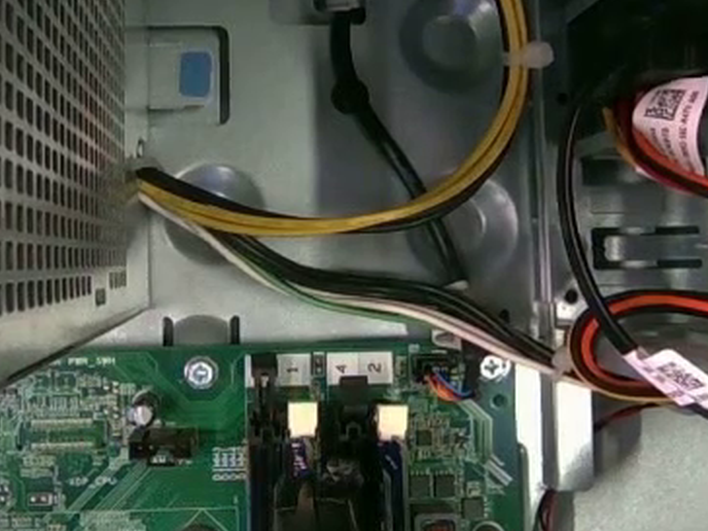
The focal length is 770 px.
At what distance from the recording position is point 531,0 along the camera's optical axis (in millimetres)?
208

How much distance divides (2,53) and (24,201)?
0.017 meters

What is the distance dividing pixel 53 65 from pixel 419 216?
92 mm

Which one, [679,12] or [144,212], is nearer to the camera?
[679,12]

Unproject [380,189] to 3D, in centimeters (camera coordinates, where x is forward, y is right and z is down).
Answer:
(20.7, 0.7, -2.0)

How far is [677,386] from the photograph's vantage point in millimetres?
135

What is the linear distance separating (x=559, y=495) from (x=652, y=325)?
0.064m

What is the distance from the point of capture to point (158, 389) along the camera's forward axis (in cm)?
19.0

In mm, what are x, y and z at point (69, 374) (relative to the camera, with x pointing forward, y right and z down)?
(187, -71, 27)

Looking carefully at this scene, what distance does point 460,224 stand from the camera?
0.692 ft

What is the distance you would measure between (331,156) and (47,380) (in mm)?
93

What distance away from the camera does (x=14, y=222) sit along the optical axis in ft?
0.259

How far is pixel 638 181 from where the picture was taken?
0.697ft

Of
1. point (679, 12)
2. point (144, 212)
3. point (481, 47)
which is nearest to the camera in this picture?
point (679, 12)

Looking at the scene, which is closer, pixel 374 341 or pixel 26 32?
pixel 26 32

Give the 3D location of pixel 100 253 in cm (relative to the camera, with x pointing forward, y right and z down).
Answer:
(12.9, -4.4, -0.2)

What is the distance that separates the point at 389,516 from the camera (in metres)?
0.184

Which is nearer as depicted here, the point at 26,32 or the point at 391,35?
the point at 26,32

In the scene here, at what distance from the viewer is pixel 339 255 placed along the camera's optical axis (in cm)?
20.4

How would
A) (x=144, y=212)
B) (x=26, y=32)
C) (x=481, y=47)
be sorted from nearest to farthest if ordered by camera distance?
1. (x=26, y=32)
2. (x=144, y=212)
3. (x=481, y=47)

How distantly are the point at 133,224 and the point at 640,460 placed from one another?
15.4 cm

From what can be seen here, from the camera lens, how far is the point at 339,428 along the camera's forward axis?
188mm

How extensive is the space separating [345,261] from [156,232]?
0.050 metres
